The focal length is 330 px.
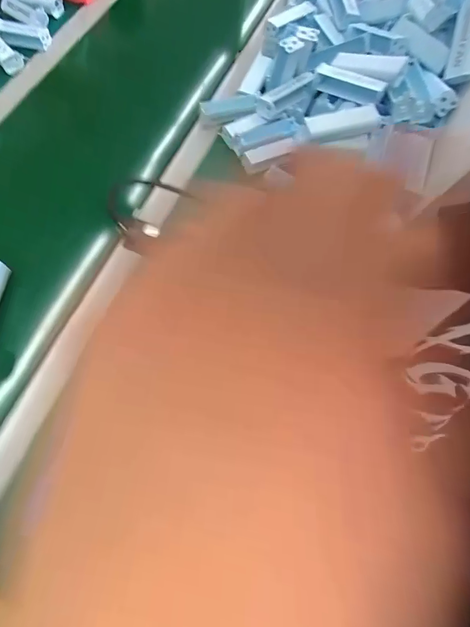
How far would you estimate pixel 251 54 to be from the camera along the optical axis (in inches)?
21.33

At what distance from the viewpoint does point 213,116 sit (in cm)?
49.6

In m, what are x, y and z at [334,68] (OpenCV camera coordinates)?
(0.145, -0.383, 0.487)

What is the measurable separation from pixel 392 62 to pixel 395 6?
164 mm

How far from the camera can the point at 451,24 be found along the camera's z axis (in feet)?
1.551

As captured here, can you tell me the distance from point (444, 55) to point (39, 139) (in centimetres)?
77.2

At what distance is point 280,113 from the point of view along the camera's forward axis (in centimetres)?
50.1

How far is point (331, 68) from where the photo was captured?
19.16 inches

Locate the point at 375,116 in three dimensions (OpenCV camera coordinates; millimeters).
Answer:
(187, -282, 460)

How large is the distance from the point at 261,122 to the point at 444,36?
0.926 feet

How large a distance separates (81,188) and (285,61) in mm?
651

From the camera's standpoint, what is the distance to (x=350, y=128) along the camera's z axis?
458 millimetres

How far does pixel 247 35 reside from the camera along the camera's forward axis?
1844 millimetres

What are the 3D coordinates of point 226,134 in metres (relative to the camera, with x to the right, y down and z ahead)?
(-0.020, -0.295, 0.495)

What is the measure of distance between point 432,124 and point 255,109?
259mm

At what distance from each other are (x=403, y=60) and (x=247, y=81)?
0.818 feet

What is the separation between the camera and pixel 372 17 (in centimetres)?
53.8

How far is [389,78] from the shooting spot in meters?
0.467
